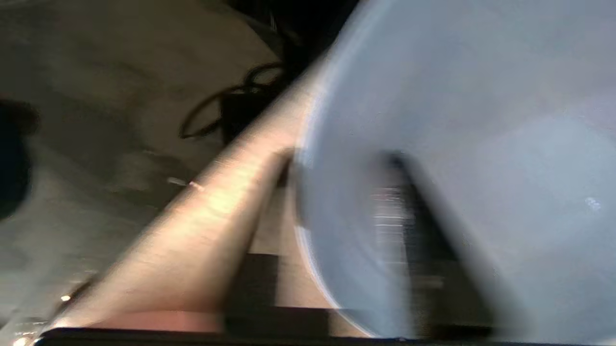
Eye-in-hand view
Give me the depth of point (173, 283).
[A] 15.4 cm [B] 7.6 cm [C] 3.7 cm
[A]
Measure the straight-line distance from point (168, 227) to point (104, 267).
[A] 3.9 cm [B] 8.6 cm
[A]
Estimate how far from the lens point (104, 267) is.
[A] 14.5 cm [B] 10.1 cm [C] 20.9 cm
[A]
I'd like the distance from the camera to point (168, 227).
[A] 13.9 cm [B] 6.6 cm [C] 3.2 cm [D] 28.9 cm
[A]
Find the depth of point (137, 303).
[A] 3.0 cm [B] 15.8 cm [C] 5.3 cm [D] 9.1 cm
[B]
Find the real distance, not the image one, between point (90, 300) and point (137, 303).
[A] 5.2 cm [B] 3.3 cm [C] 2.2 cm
[C]
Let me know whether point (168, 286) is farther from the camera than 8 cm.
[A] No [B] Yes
[B]
